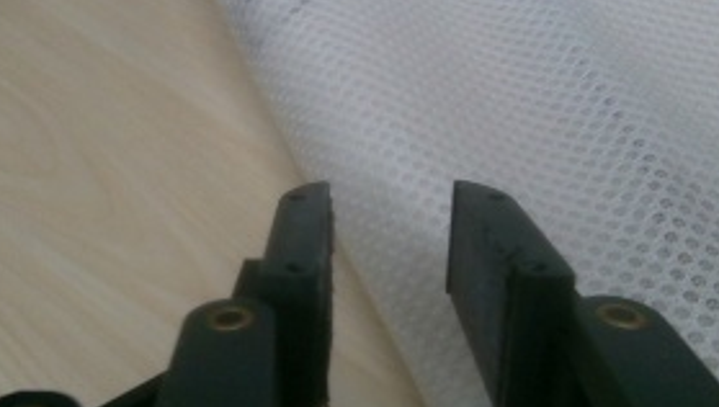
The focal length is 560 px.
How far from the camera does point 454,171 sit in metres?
0.16

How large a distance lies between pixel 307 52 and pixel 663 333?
143 mm

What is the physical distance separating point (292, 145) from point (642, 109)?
0.334 feet

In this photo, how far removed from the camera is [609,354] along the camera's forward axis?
2.45 inches

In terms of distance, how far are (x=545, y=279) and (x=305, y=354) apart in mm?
33

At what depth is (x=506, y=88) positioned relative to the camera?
16.9 centimetres

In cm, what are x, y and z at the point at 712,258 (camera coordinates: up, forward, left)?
(-1.2, 12.3, -7.6)

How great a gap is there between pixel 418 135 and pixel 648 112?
0.210 feet

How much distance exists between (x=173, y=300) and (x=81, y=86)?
3.88 inches

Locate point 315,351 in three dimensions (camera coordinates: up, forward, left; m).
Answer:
(-0.020, 0.077, 0.006)

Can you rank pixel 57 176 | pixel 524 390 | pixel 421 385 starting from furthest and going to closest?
1. pixel 57 176
2. pixel 421 385
3. pixel 524 390

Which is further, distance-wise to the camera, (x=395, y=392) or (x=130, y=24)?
(x=130, y=24)

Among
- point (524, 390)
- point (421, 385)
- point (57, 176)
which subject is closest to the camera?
point (524, 390)

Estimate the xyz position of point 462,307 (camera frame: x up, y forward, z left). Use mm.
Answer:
(-18, 97, -18)

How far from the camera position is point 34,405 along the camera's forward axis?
6.0 cm

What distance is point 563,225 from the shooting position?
141mm

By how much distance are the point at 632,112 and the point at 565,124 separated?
0.02m

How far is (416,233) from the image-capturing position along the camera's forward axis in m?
0.14

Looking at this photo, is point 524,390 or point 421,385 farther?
point 421,385

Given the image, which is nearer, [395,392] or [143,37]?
[395,392]

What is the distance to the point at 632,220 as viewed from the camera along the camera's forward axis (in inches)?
5.33

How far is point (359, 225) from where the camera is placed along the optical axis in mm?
151

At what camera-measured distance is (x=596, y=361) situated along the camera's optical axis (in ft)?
0.21
